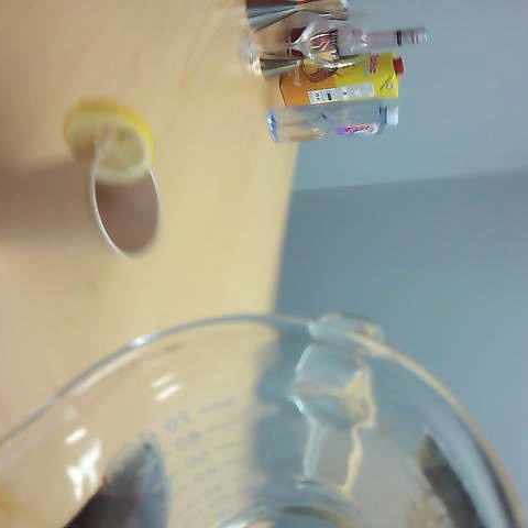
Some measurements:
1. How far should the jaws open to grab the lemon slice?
Around 4.0cm
